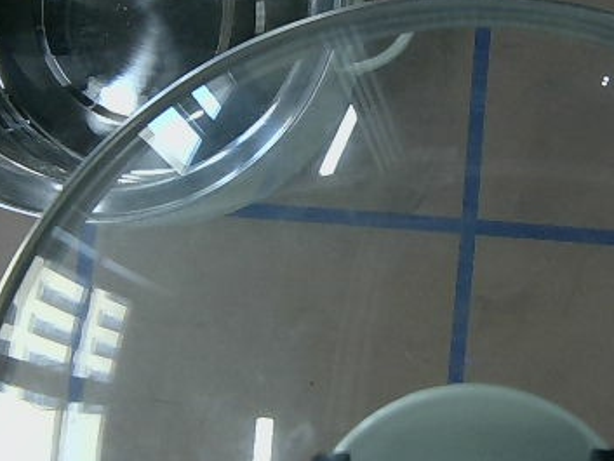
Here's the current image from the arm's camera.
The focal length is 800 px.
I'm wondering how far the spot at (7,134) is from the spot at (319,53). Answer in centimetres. I'd say 29.4 cm.
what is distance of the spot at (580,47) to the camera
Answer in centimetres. It's 20.0 cm away.
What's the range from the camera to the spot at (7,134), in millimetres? I'd estimate 457 mm.
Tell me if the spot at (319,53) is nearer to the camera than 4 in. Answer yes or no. no
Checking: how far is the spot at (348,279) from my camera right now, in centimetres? Close to 41.9 cm.
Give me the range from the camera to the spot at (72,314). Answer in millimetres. About 224 mm from the camera.
